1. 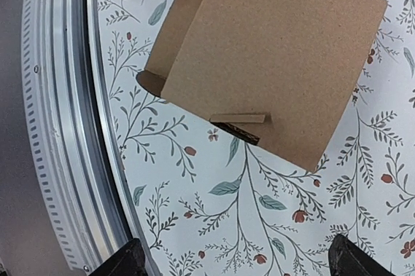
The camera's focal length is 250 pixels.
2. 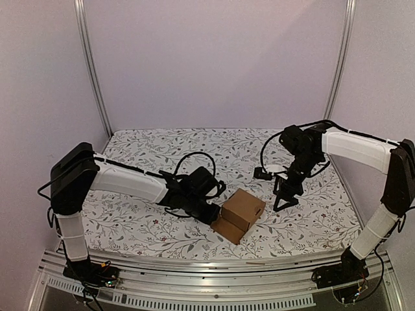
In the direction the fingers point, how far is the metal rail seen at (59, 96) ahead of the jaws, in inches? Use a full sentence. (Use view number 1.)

The approach-axis offset between the TCP and the metal rail seen at (59, 96) is 7.1 inches.

